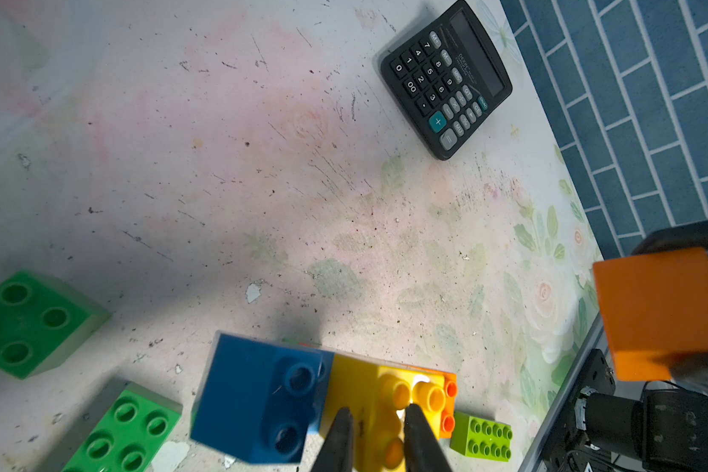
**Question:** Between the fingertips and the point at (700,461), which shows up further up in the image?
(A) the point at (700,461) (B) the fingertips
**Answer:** (B)

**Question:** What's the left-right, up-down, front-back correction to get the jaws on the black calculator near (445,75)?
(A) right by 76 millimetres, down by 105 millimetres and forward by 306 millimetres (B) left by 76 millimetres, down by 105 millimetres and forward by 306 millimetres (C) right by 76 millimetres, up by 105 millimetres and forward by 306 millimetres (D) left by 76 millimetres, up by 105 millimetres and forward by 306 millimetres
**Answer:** (C)

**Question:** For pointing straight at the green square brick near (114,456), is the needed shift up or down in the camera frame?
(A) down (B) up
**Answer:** (A)

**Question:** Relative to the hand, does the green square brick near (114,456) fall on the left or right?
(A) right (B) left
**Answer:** (B)

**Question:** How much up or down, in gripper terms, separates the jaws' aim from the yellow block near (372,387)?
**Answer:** Up by 11 millimetres

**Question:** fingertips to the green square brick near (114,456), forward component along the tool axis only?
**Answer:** 20 millimetres

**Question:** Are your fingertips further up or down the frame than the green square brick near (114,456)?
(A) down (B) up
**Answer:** (B)

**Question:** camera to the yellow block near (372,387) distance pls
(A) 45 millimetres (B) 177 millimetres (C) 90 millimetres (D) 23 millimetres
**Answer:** (C)

